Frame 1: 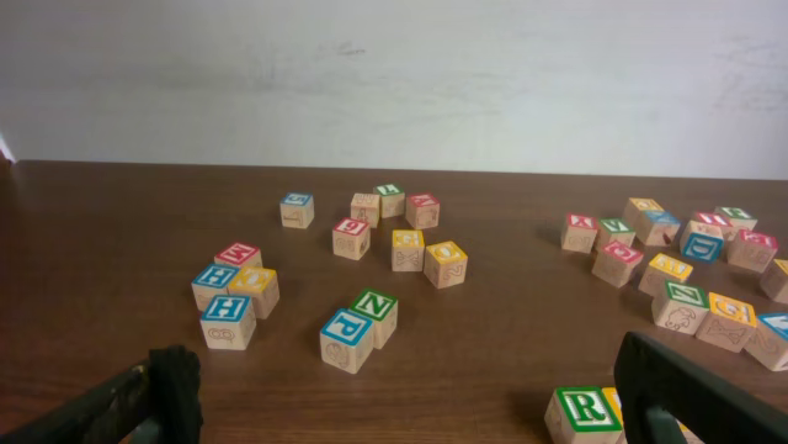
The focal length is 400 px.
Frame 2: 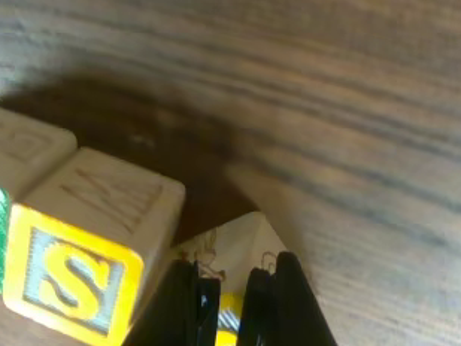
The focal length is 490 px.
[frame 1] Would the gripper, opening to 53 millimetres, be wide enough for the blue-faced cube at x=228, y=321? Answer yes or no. yes
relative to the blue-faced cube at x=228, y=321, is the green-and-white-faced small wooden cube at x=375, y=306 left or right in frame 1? right
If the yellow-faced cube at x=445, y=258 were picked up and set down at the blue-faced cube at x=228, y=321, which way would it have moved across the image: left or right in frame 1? left
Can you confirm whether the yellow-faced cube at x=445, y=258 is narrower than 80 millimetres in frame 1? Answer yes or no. yes
